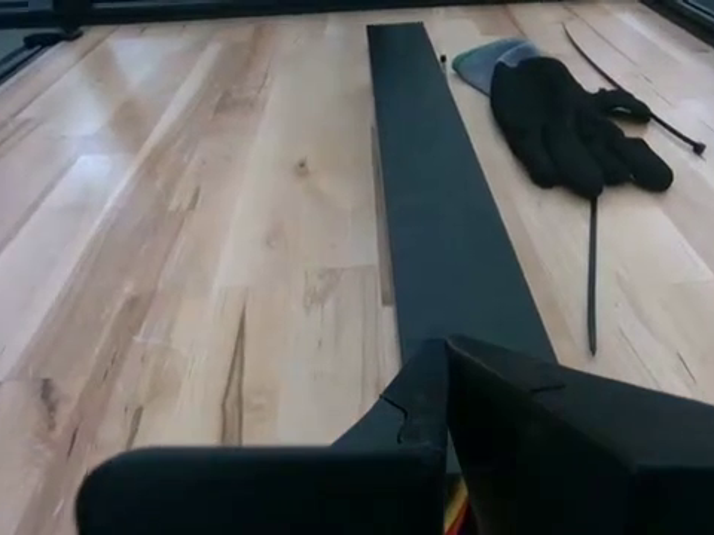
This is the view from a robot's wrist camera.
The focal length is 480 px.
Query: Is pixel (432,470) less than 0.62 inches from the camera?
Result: no
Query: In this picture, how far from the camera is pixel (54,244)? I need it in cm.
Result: Looks like 30.0 centimetres.
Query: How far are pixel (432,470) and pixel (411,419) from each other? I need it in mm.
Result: About 27 millimetres apart.
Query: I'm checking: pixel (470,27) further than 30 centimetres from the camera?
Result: yes
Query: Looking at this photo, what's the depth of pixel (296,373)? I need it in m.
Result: It's about 0.217 metres away.
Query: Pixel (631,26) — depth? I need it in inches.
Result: Roughly 20.9 inches from the viewpoint.
